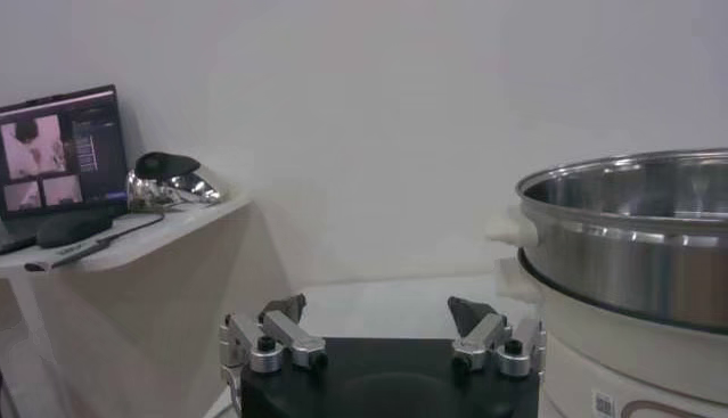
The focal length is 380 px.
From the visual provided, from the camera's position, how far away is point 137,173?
28.11 inches

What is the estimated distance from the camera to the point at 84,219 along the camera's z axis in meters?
0.600

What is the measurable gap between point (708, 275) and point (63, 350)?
131.7cm

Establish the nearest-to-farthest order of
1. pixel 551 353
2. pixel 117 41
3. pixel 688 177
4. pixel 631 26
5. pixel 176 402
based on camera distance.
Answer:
pixel 551 353 < pixel 688 177 < pixel 631 26 < pixel 117 41 < pixel 176 402

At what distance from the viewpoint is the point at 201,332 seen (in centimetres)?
88.5

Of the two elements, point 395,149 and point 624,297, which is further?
point 395,149

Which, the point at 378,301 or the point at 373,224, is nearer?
the point at 378,301

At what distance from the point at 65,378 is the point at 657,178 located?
140.0cm

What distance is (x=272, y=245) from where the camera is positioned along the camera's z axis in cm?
79.5

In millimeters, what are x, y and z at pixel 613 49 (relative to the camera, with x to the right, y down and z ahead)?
(396, -253, 590)

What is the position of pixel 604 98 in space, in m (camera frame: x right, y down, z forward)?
(0.393, -0.180, 0.607)

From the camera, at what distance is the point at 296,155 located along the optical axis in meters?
0.742

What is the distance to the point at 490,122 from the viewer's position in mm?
654

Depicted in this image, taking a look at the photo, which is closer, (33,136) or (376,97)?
(376,97)

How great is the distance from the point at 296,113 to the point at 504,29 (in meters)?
0.394

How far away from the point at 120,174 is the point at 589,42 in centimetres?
92.4

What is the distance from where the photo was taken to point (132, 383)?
0.972 m

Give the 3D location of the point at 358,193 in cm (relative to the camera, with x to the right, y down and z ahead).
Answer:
(-1.1, -3.1, 73.2)

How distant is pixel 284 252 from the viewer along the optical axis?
79.3 cm

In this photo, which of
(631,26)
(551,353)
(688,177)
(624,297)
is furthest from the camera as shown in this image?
(631,26)

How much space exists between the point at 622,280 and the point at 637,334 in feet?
0.133

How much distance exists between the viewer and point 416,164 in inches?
27.44

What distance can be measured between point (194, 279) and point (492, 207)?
2.191ft
